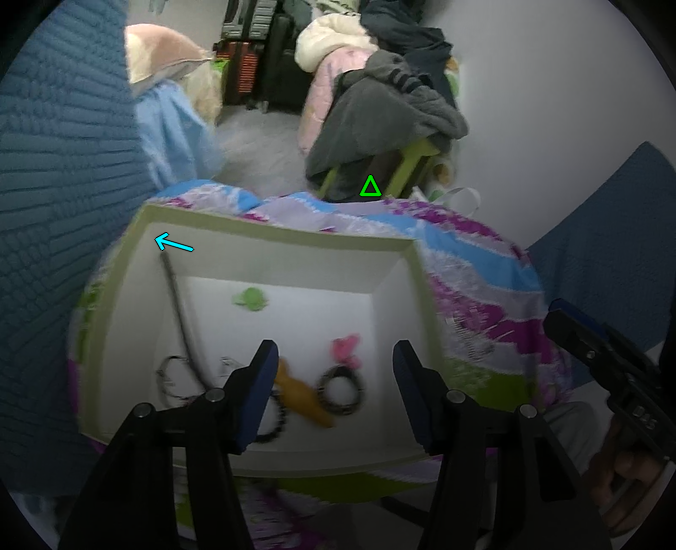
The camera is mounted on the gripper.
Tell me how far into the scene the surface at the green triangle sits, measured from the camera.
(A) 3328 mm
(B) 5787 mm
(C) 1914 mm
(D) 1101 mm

(D) 1101 mm

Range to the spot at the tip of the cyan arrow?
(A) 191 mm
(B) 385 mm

(A) 191 mm

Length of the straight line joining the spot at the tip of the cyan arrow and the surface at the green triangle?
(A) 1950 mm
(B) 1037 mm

(B) 1037 mm

